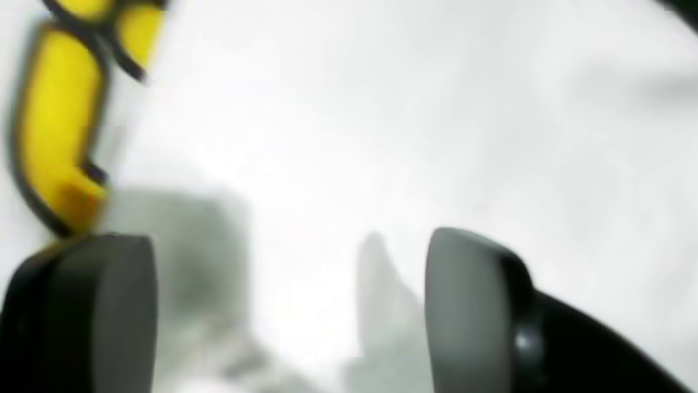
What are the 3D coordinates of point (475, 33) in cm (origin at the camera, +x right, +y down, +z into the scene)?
(3.8, -4.9, 21.8)

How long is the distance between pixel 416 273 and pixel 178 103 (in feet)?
0.250

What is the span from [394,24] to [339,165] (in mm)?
51

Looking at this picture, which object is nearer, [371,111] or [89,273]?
[89,273]

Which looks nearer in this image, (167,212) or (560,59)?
(167,212)

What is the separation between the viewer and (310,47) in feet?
0.628

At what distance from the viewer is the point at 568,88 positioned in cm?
22.6

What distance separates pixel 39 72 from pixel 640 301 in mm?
182

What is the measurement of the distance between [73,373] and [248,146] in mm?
106

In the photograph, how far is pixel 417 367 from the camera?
0.168 metres

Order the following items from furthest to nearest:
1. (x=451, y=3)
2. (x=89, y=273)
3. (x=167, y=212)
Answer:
(x=451, y=3) → (x=167, y=212) → (x=89, y=273)

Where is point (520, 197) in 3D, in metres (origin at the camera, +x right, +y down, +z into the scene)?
(0.050, 0.001, 0.204)

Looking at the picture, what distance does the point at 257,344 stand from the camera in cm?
15.5

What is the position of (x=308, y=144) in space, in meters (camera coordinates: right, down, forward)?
(-0.011, -0.013, 0.181)

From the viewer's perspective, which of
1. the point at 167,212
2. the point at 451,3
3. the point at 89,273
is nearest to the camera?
the point at 89,273

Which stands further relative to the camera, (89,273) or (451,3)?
(451,3)

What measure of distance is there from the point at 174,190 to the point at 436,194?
0.243 ft

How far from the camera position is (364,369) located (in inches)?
6.41

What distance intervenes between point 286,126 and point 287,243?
1.28 inches

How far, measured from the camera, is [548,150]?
0.702ft

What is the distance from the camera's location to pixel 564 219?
0.207 metres

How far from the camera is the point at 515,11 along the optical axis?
22.7 cm

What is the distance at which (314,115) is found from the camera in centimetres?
18.5
